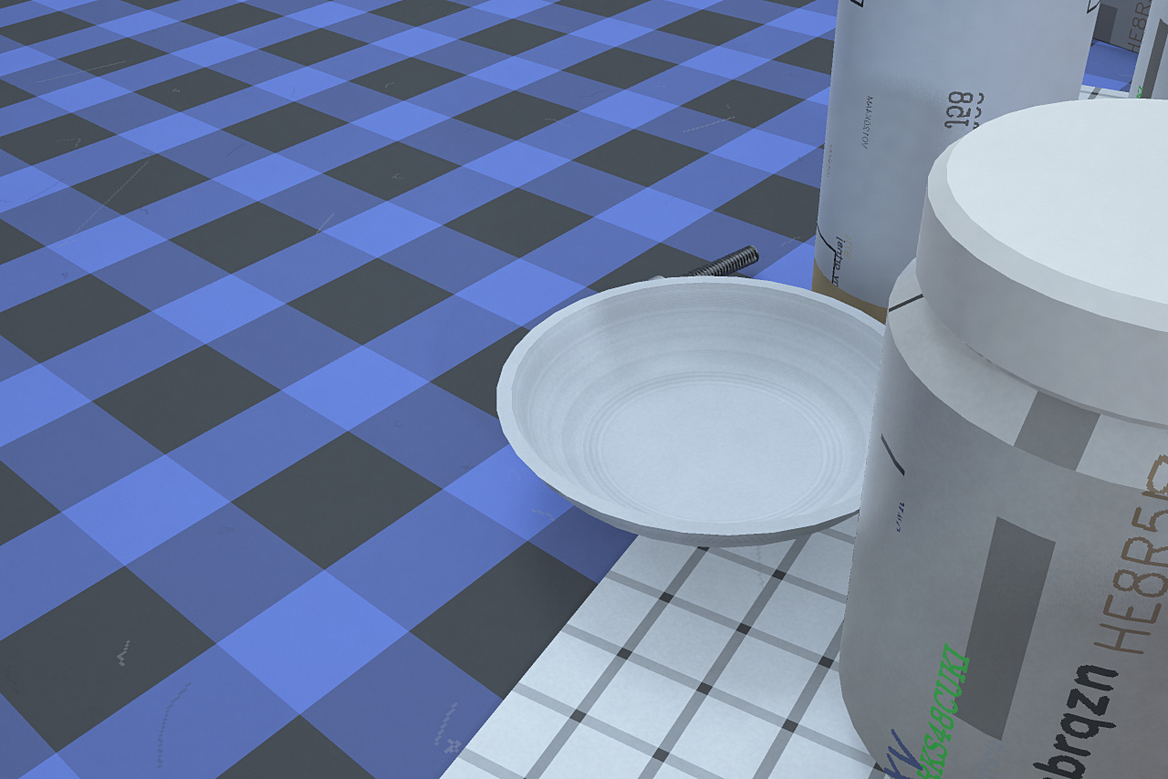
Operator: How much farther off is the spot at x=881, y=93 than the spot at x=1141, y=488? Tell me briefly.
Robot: Something like 0.117 m.
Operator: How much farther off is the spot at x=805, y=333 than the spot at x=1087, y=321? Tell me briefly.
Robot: Something like 0.141 m.
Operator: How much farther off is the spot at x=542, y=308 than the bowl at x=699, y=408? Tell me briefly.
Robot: Something like 0.044 m.
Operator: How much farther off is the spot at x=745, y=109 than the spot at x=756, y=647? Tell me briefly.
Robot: Something like 0.195 m.
